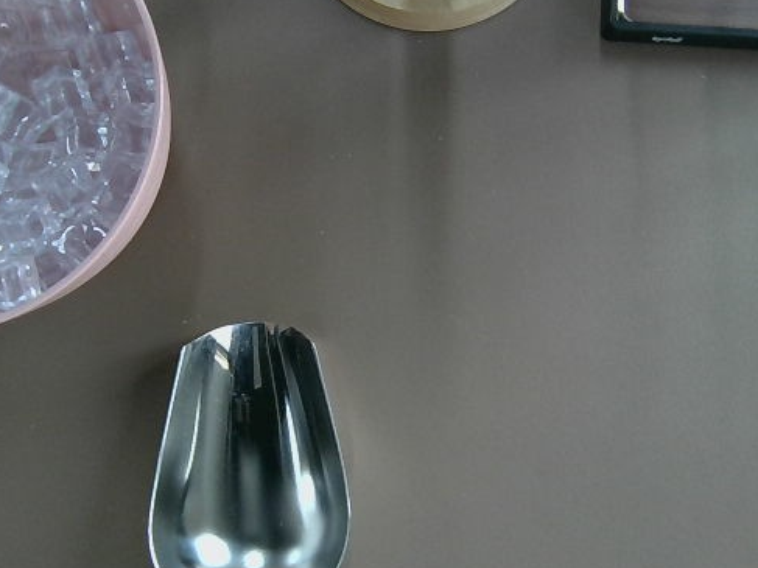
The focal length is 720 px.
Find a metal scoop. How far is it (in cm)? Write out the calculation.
Position in the image: (249, 495)
Opposite edges: (157, 476), (348, 509)
Apparent size = √((348 − 157)² + (509 − 476)²) = 194 px
True size ≈ 9.5 cm
Depth = focal length × true size ÷ apparent size = 720 × 9.5 ÷ 194 = 35.3 cm
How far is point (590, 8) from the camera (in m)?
0.401
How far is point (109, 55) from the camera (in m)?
0.354
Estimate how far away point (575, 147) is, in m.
0.395
